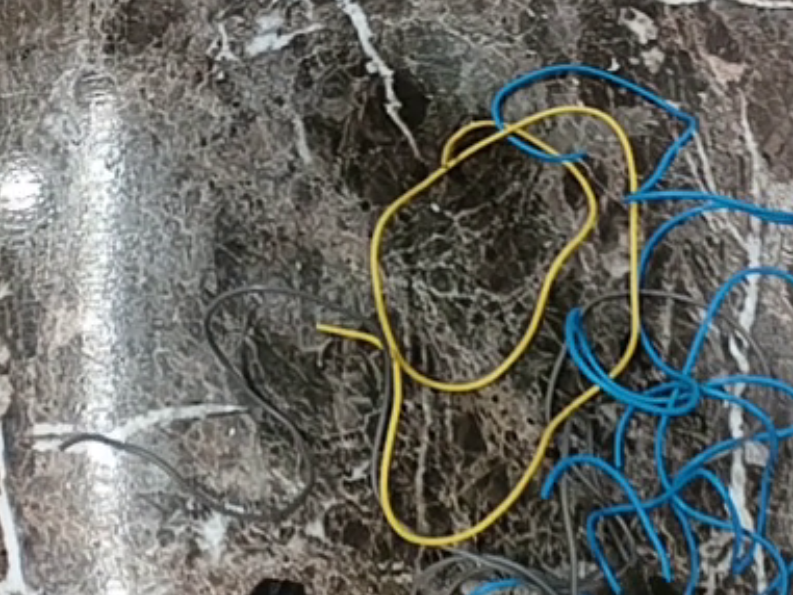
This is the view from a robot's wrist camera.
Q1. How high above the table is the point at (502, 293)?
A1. Approx. 0.0 cm

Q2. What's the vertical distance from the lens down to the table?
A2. Approx. 20.9 cm

